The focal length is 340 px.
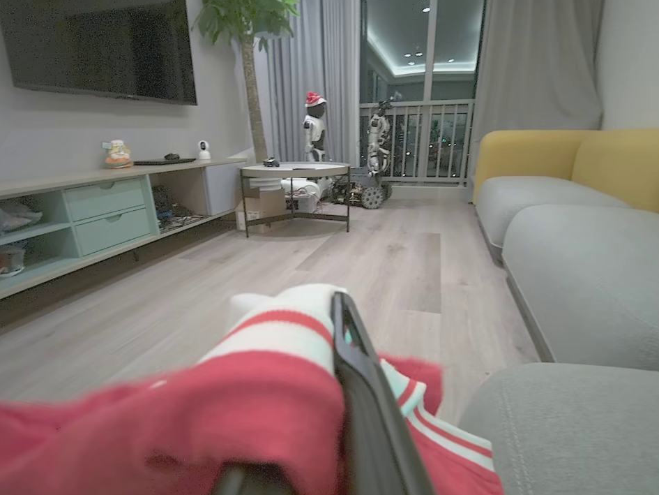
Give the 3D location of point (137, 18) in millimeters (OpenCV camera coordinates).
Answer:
(-1098, -1312, 1944)

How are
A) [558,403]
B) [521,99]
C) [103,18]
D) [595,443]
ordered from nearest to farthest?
[595,443], [558,403], [103,18], [521,99]

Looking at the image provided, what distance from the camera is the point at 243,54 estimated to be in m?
2.72

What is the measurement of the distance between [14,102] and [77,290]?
87.0 centimetres

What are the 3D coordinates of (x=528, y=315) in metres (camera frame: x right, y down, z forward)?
(0.665, 0.226, 1.171)

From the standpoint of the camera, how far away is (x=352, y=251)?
205.6 cm

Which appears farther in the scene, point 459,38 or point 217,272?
point 459,38

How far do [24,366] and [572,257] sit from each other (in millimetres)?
1646

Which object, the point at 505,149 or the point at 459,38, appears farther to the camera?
the point at 459,38

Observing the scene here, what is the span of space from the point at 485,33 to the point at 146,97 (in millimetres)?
2891

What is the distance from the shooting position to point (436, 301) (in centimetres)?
143.4

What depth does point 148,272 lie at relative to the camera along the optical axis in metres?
1.81

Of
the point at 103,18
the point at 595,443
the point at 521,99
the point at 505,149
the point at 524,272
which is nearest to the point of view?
the point at 595,443

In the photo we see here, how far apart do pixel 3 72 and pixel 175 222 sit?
0.99 meters

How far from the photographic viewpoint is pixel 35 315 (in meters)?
1.39

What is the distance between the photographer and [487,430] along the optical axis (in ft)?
1.33

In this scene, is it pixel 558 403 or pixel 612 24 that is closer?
pixel 558 403

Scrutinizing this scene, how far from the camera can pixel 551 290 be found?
3.178ft

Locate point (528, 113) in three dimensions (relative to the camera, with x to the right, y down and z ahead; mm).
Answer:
(1744, -1174, 3074)

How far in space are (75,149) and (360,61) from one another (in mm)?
2976

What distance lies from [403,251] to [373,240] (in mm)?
288

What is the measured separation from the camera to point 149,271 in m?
1.83

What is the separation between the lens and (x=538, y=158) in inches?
97.44
